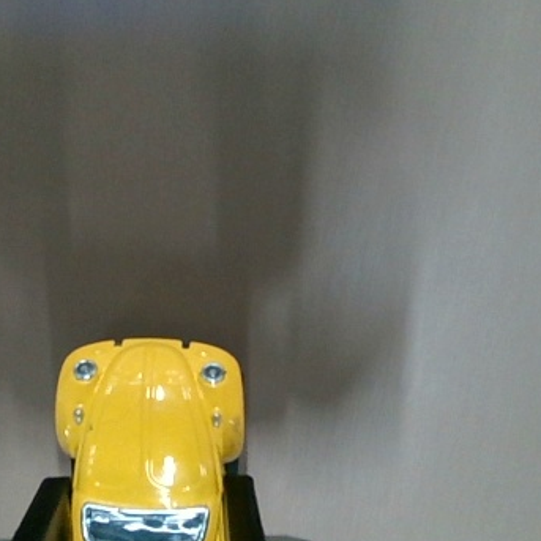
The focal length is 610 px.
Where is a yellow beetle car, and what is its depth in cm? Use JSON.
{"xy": [147, 407], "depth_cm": 14.2}
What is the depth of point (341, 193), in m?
0.149
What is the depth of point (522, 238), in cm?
14.7
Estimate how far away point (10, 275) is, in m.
0.162
